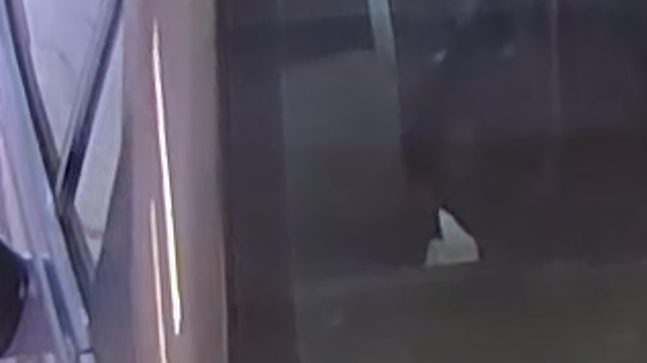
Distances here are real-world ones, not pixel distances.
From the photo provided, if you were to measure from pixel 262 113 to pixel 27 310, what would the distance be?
50.04 inches

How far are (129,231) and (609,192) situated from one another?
1.265 m

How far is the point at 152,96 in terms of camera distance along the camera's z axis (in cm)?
94.0

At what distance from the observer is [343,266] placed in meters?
2.312

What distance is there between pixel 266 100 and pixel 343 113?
0.139m

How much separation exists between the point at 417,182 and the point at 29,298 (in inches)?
51.26

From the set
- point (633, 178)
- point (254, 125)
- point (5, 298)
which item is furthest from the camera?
point (254, 125)

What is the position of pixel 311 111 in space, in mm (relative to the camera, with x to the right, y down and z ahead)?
(-22, -125, 2147)

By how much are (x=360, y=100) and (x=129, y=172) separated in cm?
118.0

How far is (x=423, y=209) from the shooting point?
218.3 cm

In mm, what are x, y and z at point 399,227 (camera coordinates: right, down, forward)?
(139, 85, 2248)

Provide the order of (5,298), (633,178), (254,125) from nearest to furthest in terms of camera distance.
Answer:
(5,298), (633,178), (254,125)

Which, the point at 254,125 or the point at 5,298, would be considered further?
the point at 254,125

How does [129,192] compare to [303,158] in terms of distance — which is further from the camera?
[303,158]

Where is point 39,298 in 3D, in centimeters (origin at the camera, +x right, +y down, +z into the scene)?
(-21.9, 9.1, 92.0)

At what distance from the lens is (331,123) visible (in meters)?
2.151

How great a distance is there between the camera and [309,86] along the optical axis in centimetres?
209.6

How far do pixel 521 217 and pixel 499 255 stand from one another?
0.255 ft

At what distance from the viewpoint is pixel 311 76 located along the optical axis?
2080 mm

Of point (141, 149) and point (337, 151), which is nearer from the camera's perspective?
point (141, 149)

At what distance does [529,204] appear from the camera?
2115mm

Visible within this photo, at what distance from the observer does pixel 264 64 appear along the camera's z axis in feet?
6.734

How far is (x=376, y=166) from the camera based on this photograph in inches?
85.29
